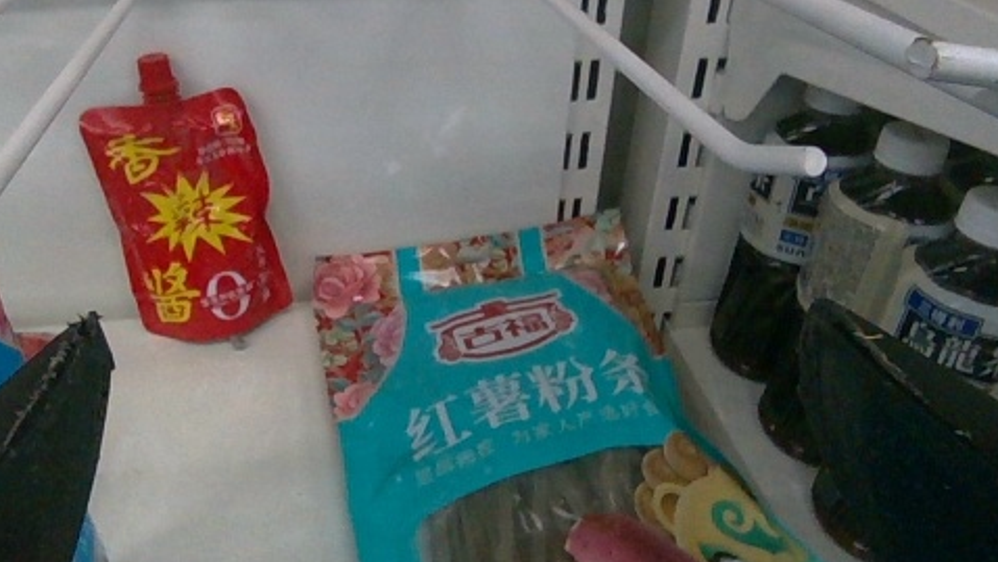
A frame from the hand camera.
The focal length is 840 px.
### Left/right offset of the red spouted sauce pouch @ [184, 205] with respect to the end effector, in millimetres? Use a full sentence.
Seen from the wrist camera, the red spouted sauce pouch @ [184, 205] is offset from the fingertips by 116 millimetres left.

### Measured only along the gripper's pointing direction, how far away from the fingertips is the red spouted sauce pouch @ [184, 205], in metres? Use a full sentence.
Looking down the gripper's axis, the fingertips are behind the red spouted sauce pouch @ [184, 205] by 0.330 metres.

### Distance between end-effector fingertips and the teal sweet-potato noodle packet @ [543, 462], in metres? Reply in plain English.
Straight-line range from the fingertips to the teal sweet-potato noodle packet @ [543, 462]: 0.302 metres.

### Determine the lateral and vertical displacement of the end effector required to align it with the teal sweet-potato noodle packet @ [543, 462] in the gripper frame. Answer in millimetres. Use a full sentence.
The alignment correction needed for the teal sweet-potato noodle packet @ [543, 462] in gripper coordinates is 68 millimetres right and 233 millimetres down.

